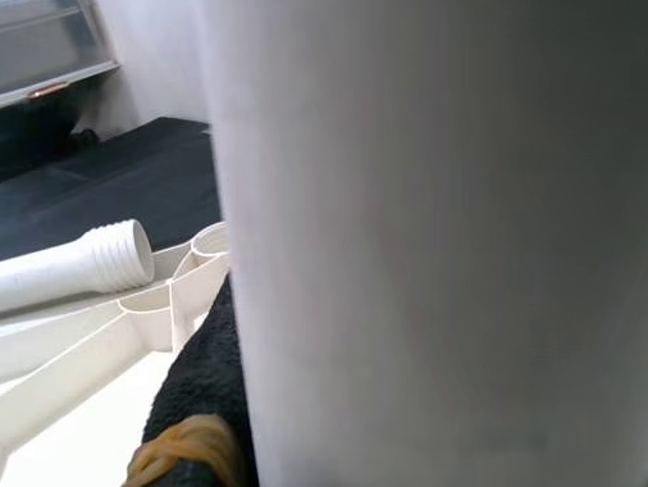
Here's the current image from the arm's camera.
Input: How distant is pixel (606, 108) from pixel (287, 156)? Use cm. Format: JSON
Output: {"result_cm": 2.7}
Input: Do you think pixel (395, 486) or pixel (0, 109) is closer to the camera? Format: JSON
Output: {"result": "pixel (395, 486)"}
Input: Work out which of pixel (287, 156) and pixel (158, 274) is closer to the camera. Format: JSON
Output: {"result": "pixel (287, 156)"}
